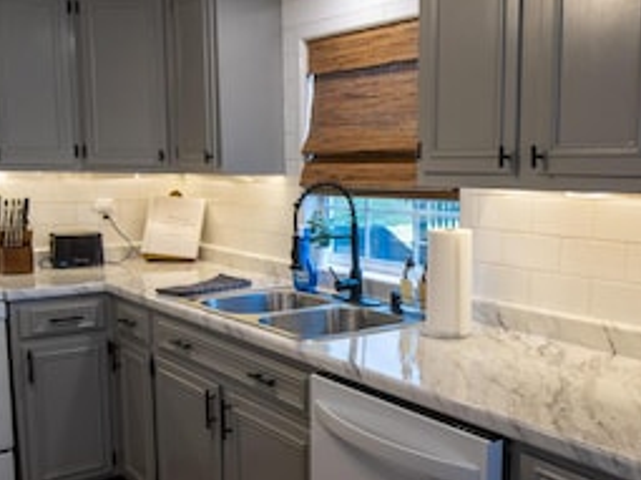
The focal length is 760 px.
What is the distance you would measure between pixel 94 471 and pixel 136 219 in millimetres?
1406

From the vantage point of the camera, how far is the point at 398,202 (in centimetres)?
291

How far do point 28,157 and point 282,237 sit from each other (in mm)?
1221

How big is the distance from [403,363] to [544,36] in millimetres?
864

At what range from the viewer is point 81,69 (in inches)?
145

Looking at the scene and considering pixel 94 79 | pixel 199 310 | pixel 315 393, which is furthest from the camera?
pixel 94 79

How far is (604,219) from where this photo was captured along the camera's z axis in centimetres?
203

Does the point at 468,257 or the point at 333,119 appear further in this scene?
the point at 333,119

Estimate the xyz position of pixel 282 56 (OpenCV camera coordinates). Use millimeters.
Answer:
(-154, -793, 3413)

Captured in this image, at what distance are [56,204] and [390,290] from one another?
79.3 inches

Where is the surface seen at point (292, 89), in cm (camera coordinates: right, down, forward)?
(-11, -65, 337)

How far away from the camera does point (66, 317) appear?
3.20 m

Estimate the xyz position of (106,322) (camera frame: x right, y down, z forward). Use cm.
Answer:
(-89, 36, 329)

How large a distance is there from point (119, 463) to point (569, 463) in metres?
2.43

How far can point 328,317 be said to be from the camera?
8.95 ft

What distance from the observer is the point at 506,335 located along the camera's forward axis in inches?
87.7

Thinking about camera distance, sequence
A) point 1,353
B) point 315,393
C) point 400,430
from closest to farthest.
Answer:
point 400,430 → point 315,393 → point 1,353

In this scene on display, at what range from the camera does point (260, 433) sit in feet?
7.59

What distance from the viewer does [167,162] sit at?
3648 millimetres

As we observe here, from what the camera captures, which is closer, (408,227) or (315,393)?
(315,393)

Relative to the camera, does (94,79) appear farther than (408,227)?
Yes

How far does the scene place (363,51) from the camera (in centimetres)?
292

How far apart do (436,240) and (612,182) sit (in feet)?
1.92
